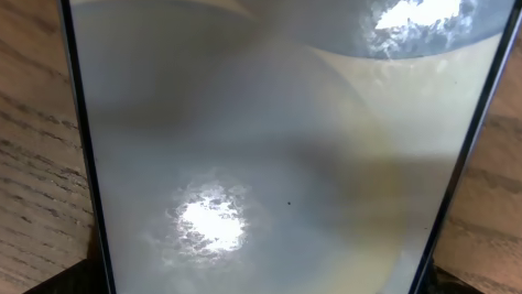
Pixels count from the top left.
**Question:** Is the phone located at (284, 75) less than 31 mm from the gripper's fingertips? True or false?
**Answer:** false

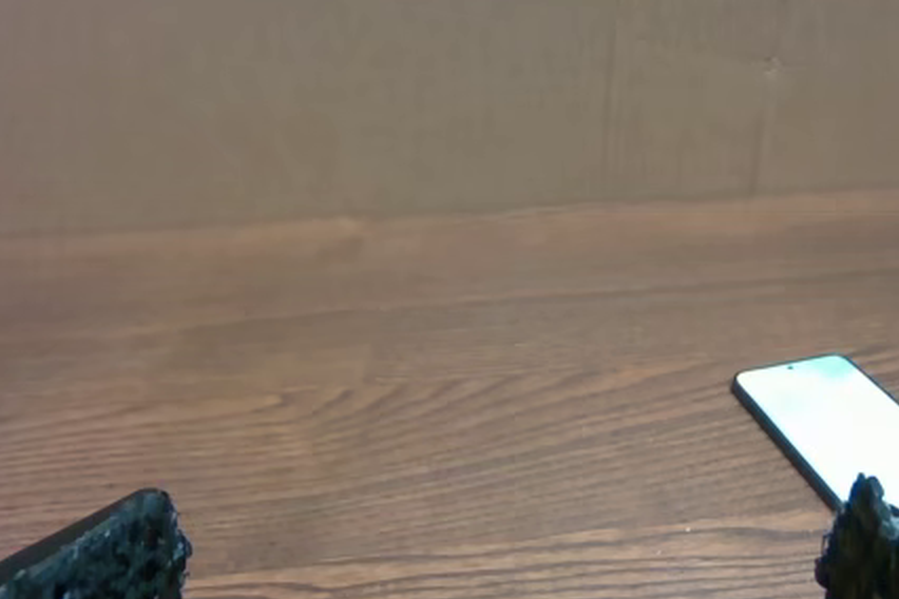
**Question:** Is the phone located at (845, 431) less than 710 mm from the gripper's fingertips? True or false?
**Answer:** true

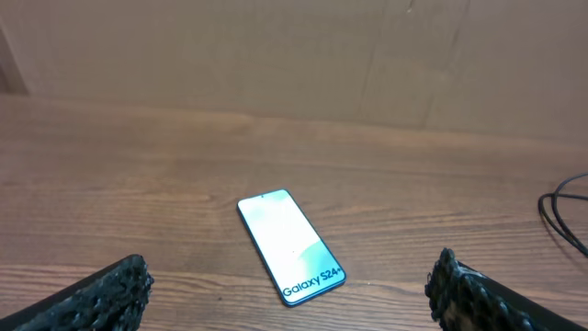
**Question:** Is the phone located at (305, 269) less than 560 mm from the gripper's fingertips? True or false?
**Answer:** true

